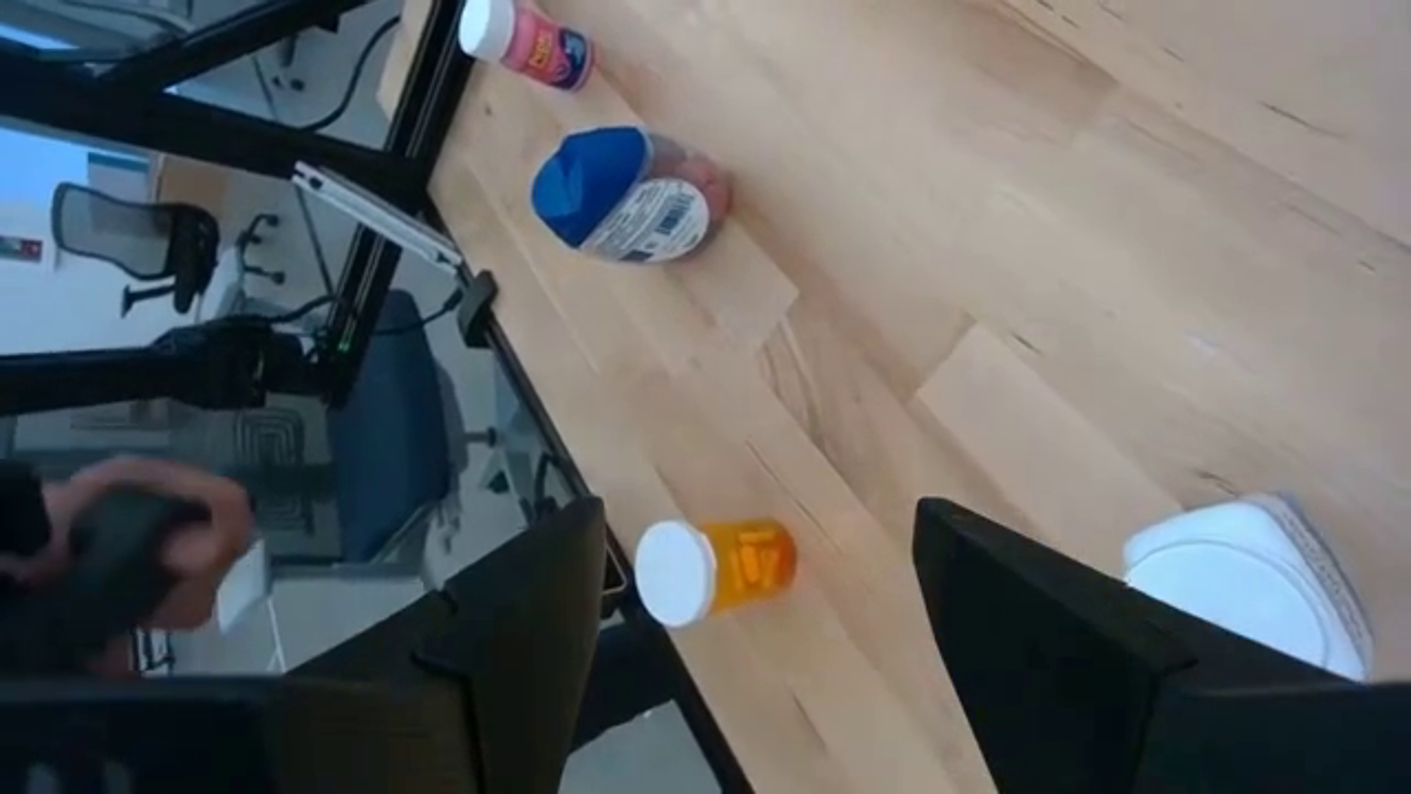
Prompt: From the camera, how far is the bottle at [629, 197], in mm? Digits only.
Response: 339

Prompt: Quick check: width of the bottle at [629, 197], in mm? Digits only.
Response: 90

